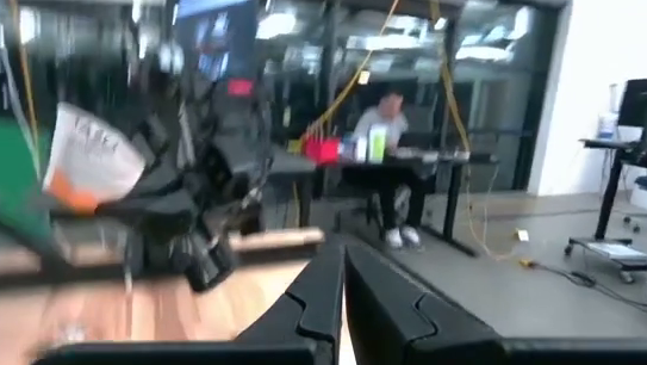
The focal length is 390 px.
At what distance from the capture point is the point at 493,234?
3.624 metres

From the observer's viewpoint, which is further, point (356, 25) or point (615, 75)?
point (615, 75)

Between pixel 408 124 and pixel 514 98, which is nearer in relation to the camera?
pixel 408 124

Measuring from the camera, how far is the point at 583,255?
3193 mm

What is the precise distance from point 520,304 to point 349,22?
274.6 centimetres

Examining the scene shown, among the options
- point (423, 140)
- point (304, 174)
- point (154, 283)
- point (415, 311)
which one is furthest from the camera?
point (423, 140)

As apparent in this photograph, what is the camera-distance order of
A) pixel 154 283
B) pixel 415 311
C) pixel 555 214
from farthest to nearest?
pixel 555 214 > pixel 154 283 > pixel 415 311

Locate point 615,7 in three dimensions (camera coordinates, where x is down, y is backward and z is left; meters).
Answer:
(-1.945, -4.434, -3.251)

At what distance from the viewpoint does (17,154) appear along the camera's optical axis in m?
2.469

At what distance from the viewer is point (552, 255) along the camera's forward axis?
10.300 feet

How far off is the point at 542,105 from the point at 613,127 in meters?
2.010

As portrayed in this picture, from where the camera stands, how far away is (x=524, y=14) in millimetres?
4448

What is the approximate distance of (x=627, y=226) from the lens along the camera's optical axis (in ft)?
11.815

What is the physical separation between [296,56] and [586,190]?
389.9 cm

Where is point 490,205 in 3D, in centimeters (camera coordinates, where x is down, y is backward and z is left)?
(27.1, -448.3, -191.3)

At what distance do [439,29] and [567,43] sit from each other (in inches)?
65.95

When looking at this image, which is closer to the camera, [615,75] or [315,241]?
[315,241]

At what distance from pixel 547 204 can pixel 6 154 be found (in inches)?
206.37

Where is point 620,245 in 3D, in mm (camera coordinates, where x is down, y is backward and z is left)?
(491, -3052, -2313)

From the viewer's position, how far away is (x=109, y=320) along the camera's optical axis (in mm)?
577

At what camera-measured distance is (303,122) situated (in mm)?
3696

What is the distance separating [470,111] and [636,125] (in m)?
1.923

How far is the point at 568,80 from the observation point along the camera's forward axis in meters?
4.591
